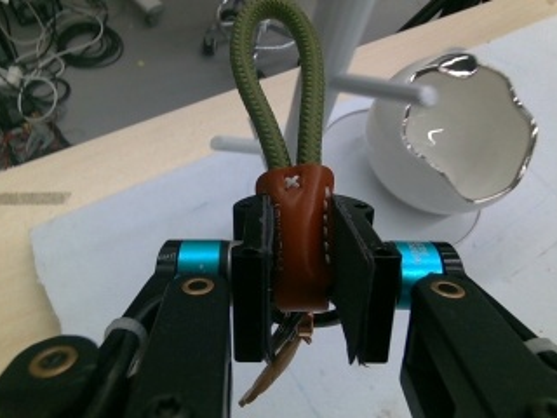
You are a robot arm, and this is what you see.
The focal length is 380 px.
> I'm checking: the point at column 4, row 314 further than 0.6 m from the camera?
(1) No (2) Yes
1
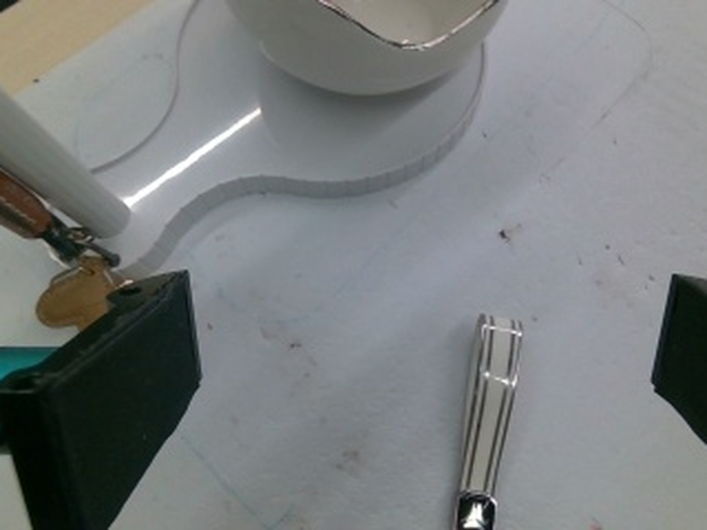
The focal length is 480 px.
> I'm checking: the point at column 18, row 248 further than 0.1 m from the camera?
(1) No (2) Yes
2
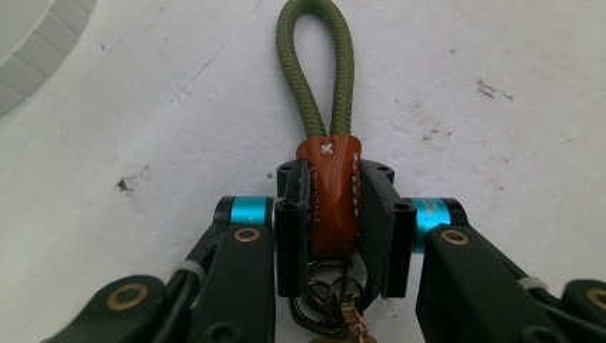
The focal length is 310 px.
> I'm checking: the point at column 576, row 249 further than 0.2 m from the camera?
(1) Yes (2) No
2
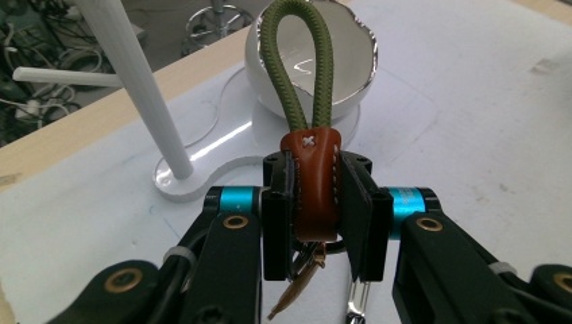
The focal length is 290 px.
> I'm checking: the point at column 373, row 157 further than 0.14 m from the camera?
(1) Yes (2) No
1
